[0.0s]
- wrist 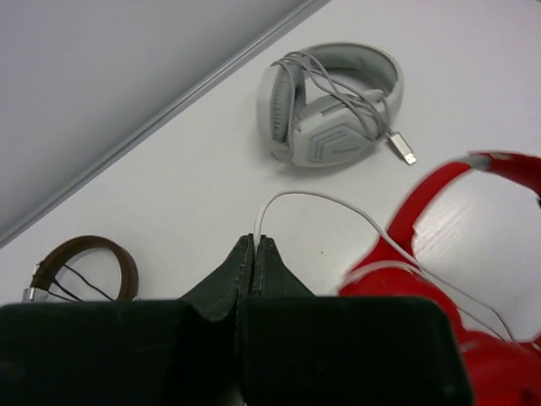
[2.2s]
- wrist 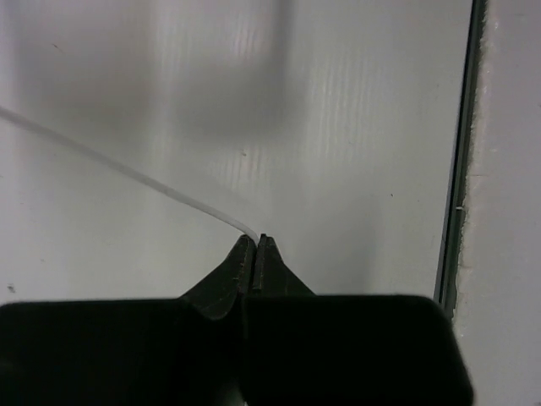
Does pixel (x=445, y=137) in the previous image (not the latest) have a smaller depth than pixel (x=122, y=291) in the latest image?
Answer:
No
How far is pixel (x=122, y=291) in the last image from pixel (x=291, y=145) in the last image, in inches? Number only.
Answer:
5.5
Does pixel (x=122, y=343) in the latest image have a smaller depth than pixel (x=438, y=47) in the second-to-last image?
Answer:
Yes
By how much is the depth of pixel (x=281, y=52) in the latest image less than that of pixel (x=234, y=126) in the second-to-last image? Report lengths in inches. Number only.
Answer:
12.8
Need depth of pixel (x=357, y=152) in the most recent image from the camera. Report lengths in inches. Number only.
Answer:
7.9
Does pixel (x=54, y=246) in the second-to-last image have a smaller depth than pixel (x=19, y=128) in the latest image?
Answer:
No
